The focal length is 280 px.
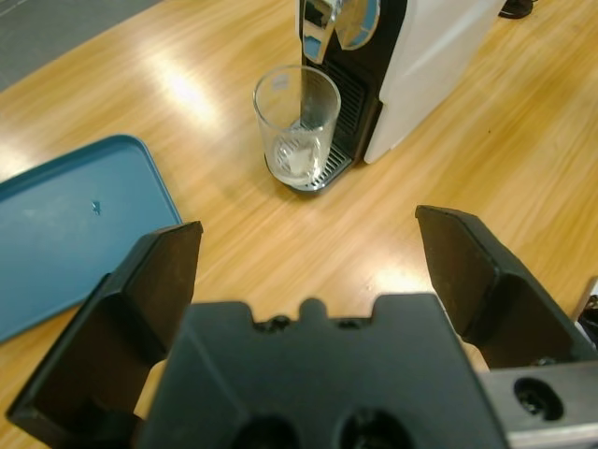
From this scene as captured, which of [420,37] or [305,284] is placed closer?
[420,37]

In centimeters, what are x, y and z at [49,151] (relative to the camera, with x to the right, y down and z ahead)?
(-30.5, -10.9, 32.4)

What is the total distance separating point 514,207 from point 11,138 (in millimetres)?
617

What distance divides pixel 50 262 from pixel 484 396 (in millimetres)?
372

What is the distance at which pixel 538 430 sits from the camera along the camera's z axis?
0.134ft

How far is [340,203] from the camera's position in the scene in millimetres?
321

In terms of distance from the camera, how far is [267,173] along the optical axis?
329 mm

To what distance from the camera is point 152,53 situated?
38.3 cm

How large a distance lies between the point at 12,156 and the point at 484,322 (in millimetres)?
483

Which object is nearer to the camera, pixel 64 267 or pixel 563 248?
pixel 64 267

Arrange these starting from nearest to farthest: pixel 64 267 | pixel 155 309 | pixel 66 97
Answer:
pixel 155 309, pixel 64 267, pixel 66 97

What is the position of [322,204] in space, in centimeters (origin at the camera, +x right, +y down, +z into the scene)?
(2.0, -4.4, 31.9)

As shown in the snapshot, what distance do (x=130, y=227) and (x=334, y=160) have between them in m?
0.233

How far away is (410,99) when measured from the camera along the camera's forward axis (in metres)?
0.270

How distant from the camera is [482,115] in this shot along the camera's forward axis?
14.79 inches

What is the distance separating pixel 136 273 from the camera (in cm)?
7.7

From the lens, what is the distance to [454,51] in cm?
25.9

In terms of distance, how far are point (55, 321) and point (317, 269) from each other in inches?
10.17

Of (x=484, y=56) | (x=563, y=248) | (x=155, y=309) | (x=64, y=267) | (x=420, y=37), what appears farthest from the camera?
(x=484, y=56)

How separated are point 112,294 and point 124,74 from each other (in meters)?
0.428

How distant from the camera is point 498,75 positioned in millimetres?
403

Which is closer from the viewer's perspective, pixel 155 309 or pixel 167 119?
pixel 155 309

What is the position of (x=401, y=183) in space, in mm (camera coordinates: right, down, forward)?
(116, -71, 334)
